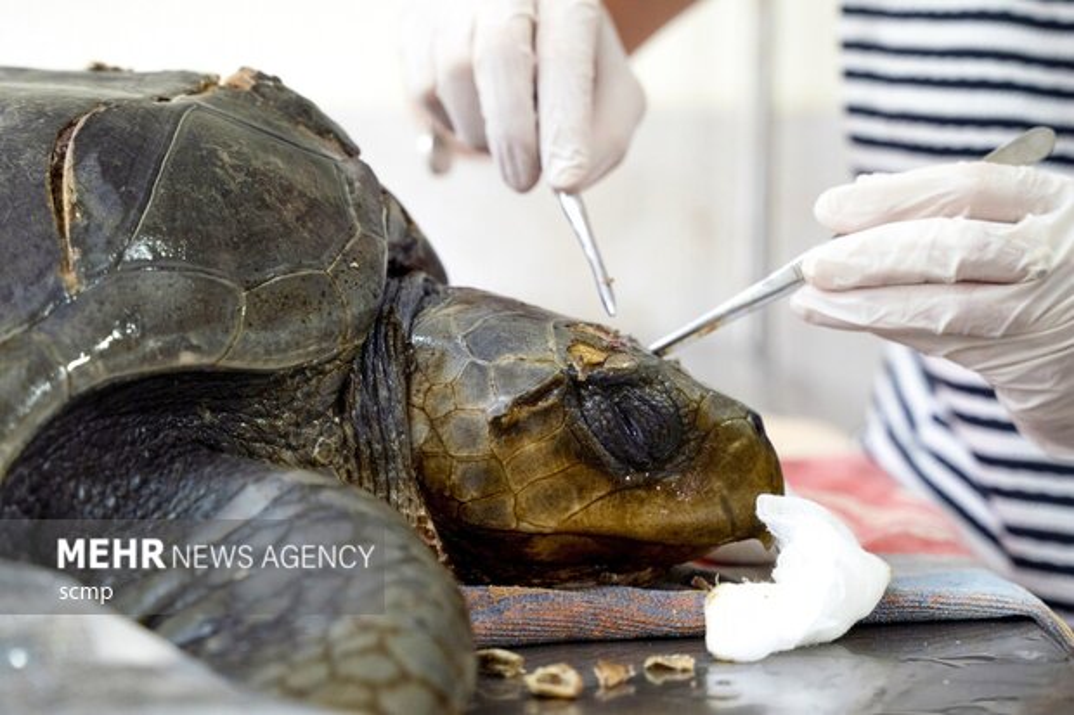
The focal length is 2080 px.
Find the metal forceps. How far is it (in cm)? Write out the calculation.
Location: (792, 272)
Edges: (653, 352), (1052, 134)
Span in the image = √((1052 - 653)² + (352 - 134)²) = 455 px
True span ≈ 13.5 cm
Distance = focal length × true span / span in the image = 2080 × 13.5 / 455 = 61.7 cm
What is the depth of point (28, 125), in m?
0.523
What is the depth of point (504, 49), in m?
0.717
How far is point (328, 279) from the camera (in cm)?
52.9
